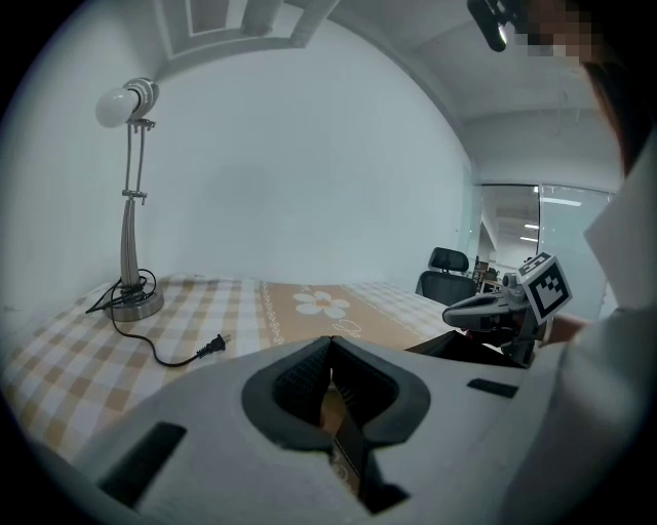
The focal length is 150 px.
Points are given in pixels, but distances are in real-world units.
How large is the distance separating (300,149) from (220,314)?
0.583 metres

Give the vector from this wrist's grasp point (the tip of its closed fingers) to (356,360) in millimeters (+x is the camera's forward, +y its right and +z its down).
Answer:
(-36, 7, 0)

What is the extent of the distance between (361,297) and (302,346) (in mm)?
493

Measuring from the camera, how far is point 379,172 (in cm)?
68.2

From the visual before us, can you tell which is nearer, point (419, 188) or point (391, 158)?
point (391, 158)

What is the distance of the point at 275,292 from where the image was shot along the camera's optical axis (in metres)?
0.474

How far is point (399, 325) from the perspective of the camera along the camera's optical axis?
0.375 metres

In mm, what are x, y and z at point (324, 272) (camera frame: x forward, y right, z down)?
(641, -14, 44)

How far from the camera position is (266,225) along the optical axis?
1.621ft

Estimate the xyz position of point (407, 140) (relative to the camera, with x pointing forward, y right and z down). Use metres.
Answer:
(0.746, 0.484, -0.745)

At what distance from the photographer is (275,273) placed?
1.781 feet

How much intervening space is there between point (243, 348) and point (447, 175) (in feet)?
5.605

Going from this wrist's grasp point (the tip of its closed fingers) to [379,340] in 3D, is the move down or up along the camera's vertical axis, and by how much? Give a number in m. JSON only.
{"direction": "down", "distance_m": 0.117}

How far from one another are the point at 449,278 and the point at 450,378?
1.362 meters

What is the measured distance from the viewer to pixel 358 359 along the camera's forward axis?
0.240ft

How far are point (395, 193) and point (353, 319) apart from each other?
713 millimetres

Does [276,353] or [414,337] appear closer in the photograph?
[276,353]

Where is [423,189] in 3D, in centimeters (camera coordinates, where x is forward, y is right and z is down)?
(89.1, 64.2, -49.1)

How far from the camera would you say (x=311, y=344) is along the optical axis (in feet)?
0.305

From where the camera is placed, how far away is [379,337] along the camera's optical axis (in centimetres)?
31.3

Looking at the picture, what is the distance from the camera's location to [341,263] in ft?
2.206

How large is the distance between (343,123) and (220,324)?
0.834 meters

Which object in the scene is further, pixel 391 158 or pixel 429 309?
pixel 391 158

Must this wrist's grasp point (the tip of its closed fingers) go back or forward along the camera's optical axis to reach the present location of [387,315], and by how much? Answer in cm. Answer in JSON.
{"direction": "forward", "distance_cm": 32.2}

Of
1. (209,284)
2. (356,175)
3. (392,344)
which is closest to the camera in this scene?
(392,344)

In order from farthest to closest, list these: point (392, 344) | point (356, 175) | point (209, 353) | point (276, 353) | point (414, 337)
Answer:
point (356, 175)
point (414, 337)
point (392, 344)
point (209, 353)
point (276, 353)

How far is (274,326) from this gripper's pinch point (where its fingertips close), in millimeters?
243
